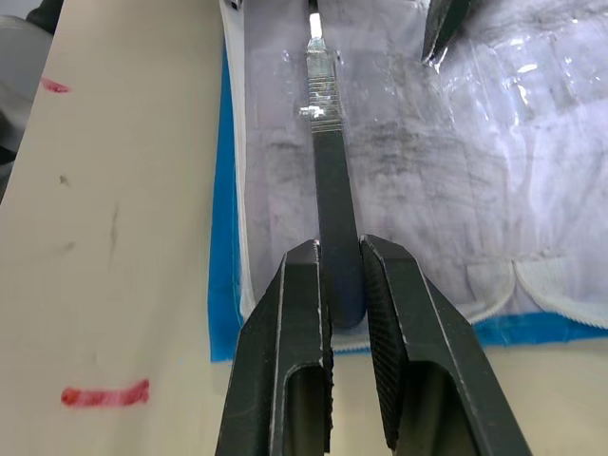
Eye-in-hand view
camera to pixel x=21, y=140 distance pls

0.125 m

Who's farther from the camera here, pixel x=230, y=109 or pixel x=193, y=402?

Pixel x=230, y=109

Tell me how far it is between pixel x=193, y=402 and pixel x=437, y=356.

0.072 m

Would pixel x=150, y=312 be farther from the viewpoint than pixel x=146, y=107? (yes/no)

No

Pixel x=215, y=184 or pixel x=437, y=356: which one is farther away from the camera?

Pixel x=215, y=184

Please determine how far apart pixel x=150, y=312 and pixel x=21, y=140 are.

0.076 m

